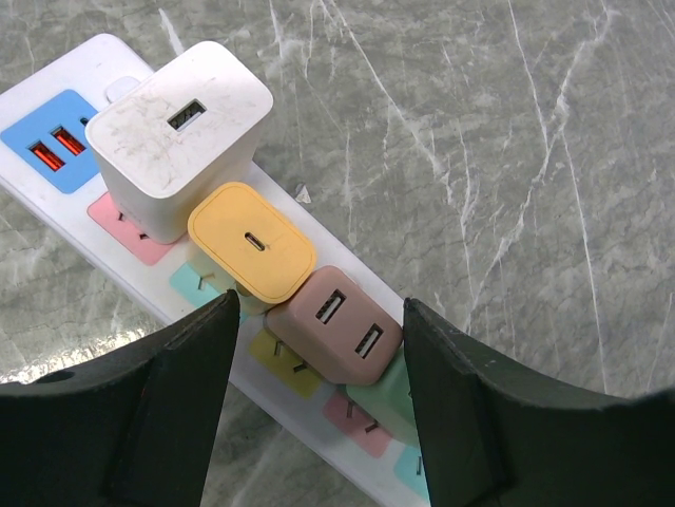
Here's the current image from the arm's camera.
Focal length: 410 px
**sideways move needed to align with the power strip near (x=101, y=69)? A rough figure will do.**
96 mm to the left.

**From the wrist camera, does the white charger near (x=179, y=137) show up left or right of the gripper?**
Left.

**Give the straight-line distance between the plug near (x=331, y=322) and the tool tip. A rough figure will do.**
Approx. 12 mm.

